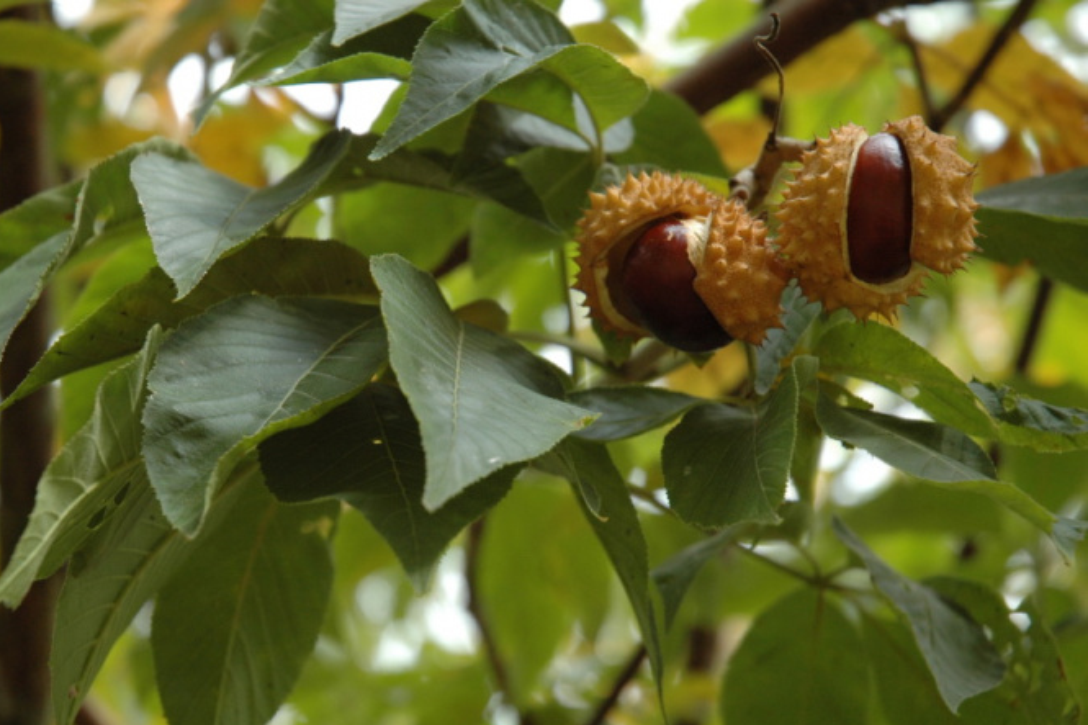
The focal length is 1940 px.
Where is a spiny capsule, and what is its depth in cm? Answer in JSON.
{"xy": [877, 216], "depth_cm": 45.8}
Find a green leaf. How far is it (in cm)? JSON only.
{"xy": [213, 288], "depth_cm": 43.9}
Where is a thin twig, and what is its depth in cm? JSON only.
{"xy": [493, 643], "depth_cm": 73.2}
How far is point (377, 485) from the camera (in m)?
0.404
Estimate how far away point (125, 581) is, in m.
0.429
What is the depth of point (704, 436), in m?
0.439
